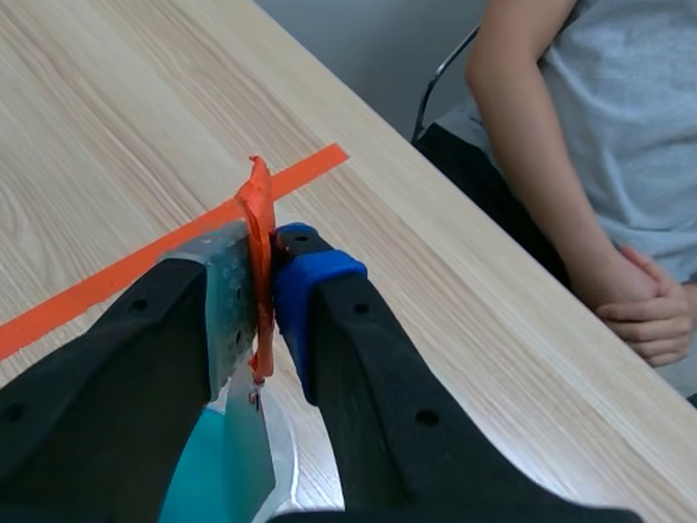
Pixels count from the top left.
The distance between the lens and the surface at x=323, y=370 is 10cm.
As for the surface at x=408, y=32 and the surface at x=410, y=269, the farther away is the surface at x=408, y=32.
From where the picture was taken, the surface at x=480, y=46 is about 68cm away.
From the look of it, the surface at x=553, y=485 is 38cm from the camera.
Taking depth into account, the surface at x=408, y=32 and the surface at x=34, y=498 are 100cm apart.
For the surface at x=354, y=373 versus the surface at x=34, y=498, the deeper object is the surface at x=354, y=373.
Going straight from the surface at x=410, y=269 to the surface at x=553, y=485 covers 18cm.
